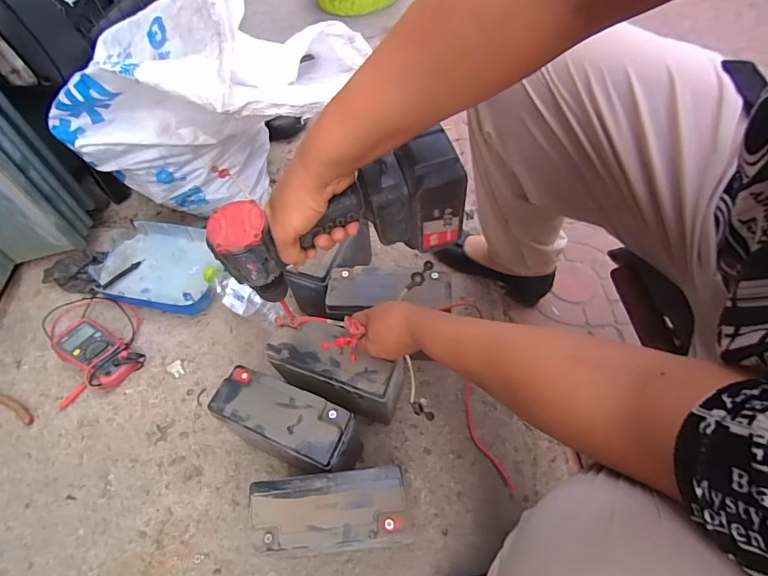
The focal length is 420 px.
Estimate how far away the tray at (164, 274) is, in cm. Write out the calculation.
Edge pixels: (91, 269), (221, 269)
Physical span ≈ 25.7 cm
Apparent span = 221 - 91 = 130 px
Depth = focal length × physical span / apparent span = 420 × 25.7 / 130 = 83.0 cm
